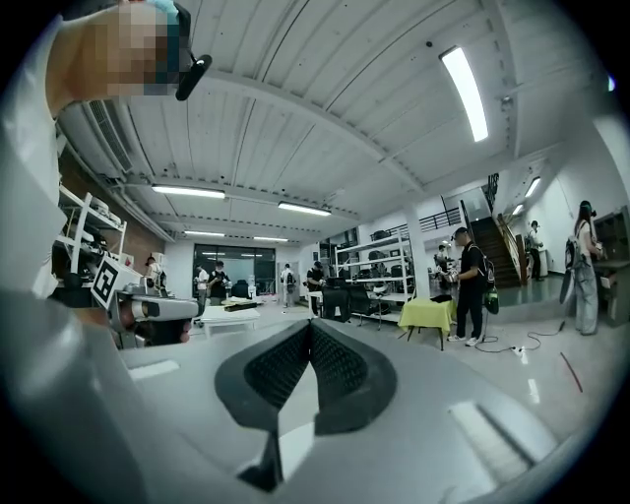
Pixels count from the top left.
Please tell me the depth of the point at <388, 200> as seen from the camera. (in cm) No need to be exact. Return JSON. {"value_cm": 344}
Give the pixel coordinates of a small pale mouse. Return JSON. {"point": null}
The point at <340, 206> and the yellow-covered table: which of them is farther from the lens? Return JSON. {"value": "point at <340, 206>"}
